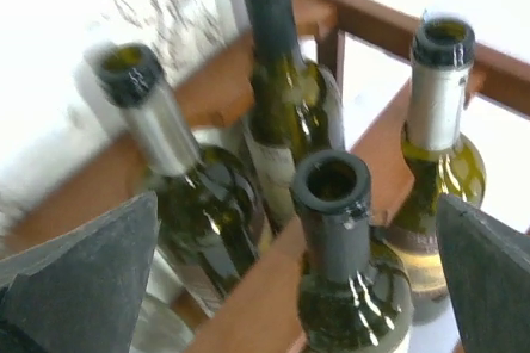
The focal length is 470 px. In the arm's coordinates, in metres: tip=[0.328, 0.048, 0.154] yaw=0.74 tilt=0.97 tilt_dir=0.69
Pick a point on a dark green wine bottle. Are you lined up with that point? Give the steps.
Dark green wine bottle: pixel (353, 301)
Where the gripper would land if it went straight down: (30, 45)
Error right in the image ≈ 0.011 m
Error up in the image ≈ -0.086 m
Image right, in the arm's axes = (cos(yaw), sin(yaw)) = (cos(0.74), sin(0.74)) = (0.738, 0.674)
Image up, in the arm's axes = (-sin(yaw), cos(yaw)) = (-0.674, 0.738)
Move = error right * image right + error up * image up = 0.011 * (0.738, 0.674) + (-0.086) * (-0.674, 0.738) = (0.066, -0.056) m
Goal = tip + move = (0.328, 0.048) + (0.066, -0.056) = (0.394, -0.008) m
Length of the move = sqrt(0.066^2 + (-0.056)^2) = 0.087 m
Lined up (within 0.02 m)? 0.087 >= 0.02, so no
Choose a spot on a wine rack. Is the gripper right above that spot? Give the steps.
Wine rack: pixel (251, 347)
Where the gripper would land if it went straight down: (30, 45)
Error right in the image ≈ -0.033 m, ignoring height (the point only appears right of the landing spot because of the viewpoint)
Error up in the image ≈ -0.074 m
Image right, in the arm's axes = (cos(yaw), sin(yaw)) = (cos(0.74), sin(0.74)) = (0.738, 0.674)
Image up, in the arm's axes = (-sin(yaw), cos(yaw)) = (-0.674, 0.738)
Move = error right * image right + error up * image up = -0.033 * (0.738, 0.674) + (-0.074) * (-0.674, 0.738) = (0.026, -0.077) m
Goal = tip + move = (0.328, 0.048) + (0.026, -0.077) = (0.354, -0.029) m
Length of the move = sqrt(0.026^2 + (-0.077)^2) = 0.081 m
Lined up (within 0.02 m)? 0.081 >= 0.02, so no
